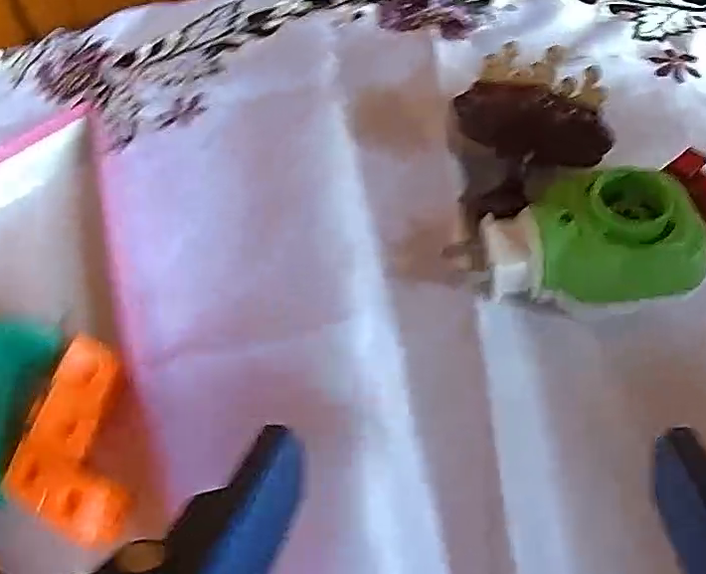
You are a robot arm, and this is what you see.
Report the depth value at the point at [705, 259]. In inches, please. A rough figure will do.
7
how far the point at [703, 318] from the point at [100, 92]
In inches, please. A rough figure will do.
13
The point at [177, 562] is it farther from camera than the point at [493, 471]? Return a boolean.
false
